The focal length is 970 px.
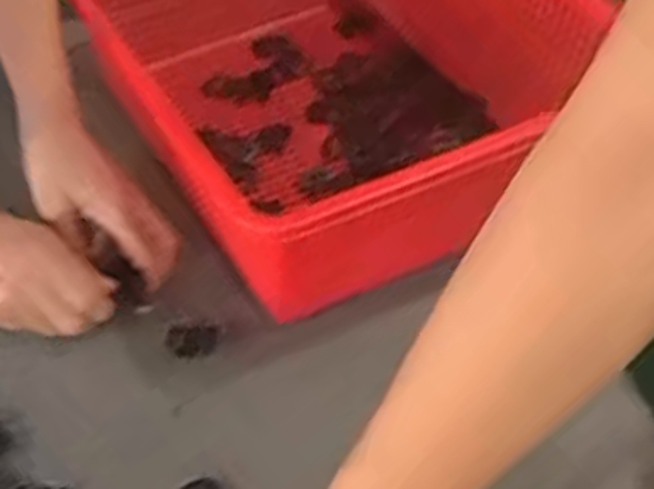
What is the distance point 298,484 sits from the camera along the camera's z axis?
563mm

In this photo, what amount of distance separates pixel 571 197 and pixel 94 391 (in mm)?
358

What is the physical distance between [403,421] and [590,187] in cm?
11.1

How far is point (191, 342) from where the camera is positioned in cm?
64.1

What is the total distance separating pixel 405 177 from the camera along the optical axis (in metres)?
0.576

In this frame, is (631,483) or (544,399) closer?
(544,399)

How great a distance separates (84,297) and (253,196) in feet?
0.554

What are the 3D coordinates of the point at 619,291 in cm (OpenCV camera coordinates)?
(10.4, 1.8, 36.8)

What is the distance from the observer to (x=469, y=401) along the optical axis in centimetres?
37.7

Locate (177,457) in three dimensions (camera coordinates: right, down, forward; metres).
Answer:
(-0.091, 0.130, 0.576)

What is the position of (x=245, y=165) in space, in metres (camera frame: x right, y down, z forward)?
(-0.065, -0.061, 0.767)

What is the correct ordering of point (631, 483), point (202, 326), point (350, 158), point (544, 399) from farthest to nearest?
1. point (350, 158)
2. point (202, 326)
3. point (631, 483)
4. point (544, 399)

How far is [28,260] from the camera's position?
2.036ft

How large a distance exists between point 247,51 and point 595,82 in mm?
547

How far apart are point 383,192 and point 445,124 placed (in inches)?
9.66

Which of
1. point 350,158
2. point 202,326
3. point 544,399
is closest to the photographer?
point 544,399

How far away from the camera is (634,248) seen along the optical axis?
0.363 meters

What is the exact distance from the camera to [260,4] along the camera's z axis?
2.872 ft

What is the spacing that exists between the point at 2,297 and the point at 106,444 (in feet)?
0.420

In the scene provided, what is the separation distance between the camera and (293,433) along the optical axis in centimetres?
59.4

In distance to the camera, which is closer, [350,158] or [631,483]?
[631,483]

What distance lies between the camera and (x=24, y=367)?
0.620m

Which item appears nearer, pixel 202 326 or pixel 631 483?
pixel 631 483
